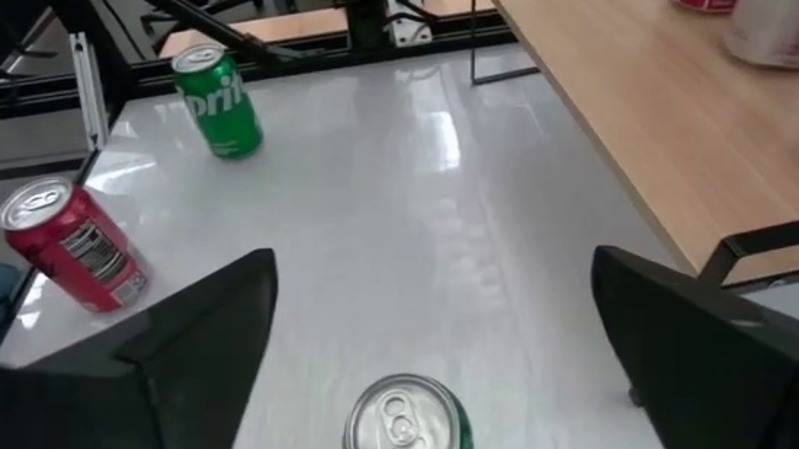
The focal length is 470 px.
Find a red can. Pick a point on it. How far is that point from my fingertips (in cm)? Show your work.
Where the fingertips would meet: at (436, 278), depth ≈ 10.9 cm
Red can: at (63, 233), depth ≈ 36.2 cm
Ahead = object depth − fingertip depth = 36.2 − 10.9 = 25.3 cm
Right of the fingertips ≈ -26.5 cm
Down from the fingertips ≈ 0.9 cm
Total distance = √(ahead² + right² + down²) = √(25.3² + (-26.5)² + 0.9²) = 36.6 cm
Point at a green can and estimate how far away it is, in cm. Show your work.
Pixel: (208, 82)
Edges: (190, 48), (248, 152)
Span in pixels = √((248 − 190)² + (152 − 48)²) = 119 px
Real span ≈ 12.9 cm
Depth = focal length × real span / span in pixels = 470 × 12.9 / 119 = 50.9 cm
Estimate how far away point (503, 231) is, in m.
0.45
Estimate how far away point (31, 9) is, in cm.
306.4
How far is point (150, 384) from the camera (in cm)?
6.1
